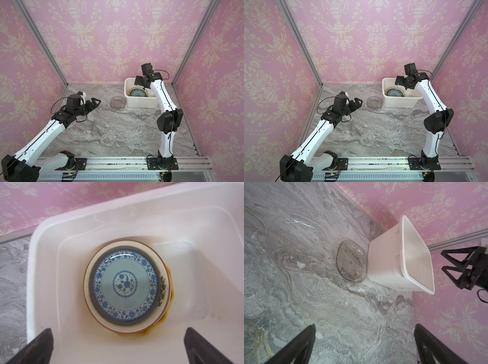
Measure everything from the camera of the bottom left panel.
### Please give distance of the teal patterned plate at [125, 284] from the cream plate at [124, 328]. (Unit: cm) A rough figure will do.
About 8 cm.

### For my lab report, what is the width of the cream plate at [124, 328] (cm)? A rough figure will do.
About 18 cm.

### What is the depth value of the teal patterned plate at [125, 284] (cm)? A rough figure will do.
About 30 cm.

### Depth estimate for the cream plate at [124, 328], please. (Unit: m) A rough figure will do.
About 0.26 m.

